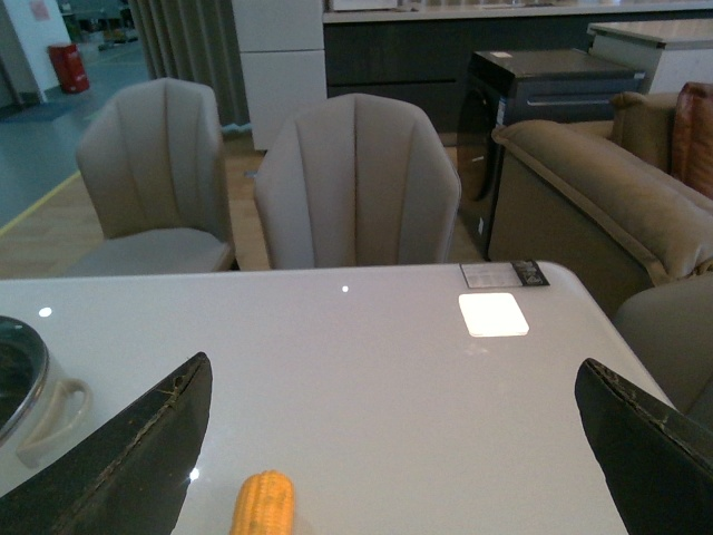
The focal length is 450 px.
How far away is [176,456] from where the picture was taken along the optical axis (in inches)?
3.27

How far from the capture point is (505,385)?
56.4 centimetres

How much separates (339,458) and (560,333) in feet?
1.247

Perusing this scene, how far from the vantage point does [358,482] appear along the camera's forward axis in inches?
17.57

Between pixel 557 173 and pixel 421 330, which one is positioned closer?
pixel 421 330

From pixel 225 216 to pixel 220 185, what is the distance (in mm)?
110

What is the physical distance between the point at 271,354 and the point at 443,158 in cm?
64.8

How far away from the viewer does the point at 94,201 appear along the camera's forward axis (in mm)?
1389

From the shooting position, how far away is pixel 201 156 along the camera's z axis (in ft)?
4.315

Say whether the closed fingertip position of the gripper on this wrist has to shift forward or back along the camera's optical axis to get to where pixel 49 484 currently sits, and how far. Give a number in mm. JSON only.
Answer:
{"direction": "back", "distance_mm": 38}

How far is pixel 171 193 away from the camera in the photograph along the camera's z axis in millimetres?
1423

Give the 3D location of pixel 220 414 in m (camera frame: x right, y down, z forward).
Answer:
(-0.162, 0.168, 0.525)

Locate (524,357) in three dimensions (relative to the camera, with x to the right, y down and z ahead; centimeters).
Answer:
(23.0, 11.6, 60.9)

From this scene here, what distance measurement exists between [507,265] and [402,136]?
1.387 feet

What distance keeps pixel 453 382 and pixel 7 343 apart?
489 mm

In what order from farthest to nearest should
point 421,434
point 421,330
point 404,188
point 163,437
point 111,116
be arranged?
point 111,116
point 404,188
point 421,330
point 421,434
point 163,437

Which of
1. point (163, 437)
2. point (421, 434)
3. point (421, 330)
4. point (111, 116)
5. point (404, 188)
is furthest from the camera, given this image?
point (111, 116)

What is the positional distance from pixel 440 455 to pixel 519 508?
0.090 m

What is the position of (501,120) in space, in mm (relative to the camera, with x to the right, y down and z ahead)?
(587, -615, 1789)

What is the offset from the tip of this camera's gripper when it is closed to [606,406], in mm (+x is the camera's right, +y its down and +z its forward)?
(43, 5, -11)

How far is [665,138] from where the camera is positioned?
1418mm

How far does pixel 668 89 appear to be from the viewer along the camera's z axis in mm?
1727

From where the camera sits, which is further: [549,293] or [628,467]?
[549,293]

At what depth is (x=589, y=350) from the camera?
618 millimetres

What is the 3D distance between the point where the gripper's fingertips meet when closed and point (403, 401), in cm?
46.4

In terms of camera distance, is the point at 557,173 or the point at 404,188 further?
the point at 557,173

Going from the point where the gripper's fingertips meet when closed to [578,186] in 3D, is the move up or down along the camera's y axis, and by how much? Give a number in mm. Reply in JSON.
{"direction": "up", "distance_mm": 272}
